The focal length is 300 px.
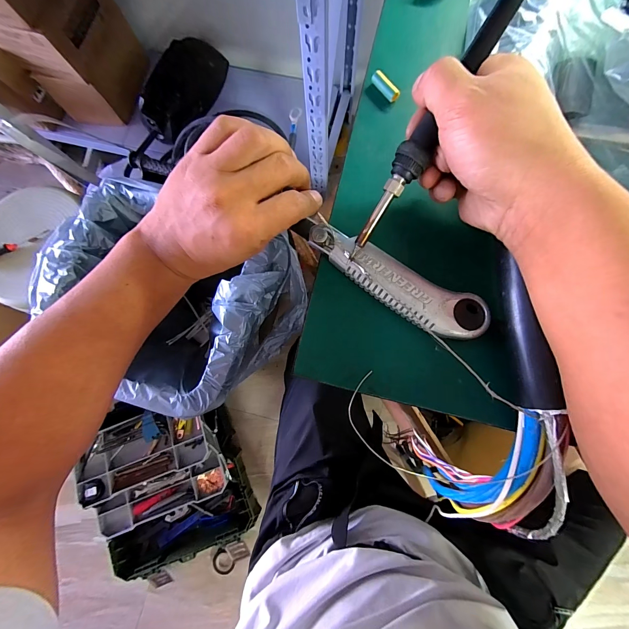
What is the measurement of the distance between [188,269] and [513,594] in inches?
21.80

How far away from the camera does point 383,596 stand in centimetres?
27.7

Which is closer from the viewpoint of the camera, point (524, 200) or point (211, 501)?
point (524, 200)

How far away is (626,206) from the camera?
0.14 m

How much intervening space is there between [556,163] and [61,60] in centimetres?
122.0

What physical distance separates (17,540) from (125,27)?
1375 mm

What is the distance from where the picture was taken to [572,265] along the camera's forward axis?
15.7 centimetres

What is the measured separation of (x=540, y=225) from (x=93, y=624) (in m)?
1.49

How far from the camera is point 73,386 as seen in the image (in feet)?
0.63

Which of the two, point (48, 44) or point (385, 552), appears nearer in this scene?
point (385, 552)

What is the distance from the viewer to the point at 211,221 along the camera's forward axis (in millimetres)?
186

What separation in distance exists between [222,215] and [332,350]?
12.7cm

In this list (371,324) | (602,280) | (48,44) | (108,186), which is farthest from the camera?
(48,44)

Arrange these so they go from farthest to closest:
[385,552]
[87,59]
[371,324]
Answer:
[87,59] > [385,552] > [371,324]

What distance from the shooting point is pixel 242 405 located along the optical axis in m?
1.03

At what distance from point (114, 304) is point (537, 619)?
60.3 cm

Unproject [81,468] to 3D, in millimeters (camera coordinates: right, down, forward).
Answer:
(-661, 439, 855)

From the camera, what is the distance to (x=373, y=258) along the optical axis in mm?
227

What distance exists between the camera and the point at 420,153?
0.638 feet

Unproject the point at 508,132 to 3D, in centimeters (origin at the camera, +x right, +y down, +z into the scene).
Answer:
(9.9, -9.3, 15.3)

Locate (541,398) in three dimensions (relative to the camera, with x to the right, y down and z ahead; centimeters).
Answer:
(14.7, 5.4, 19.5)

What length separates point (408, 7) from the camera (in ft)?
0.94

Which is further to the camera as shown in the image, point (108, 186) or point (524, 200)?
point (108, 186)
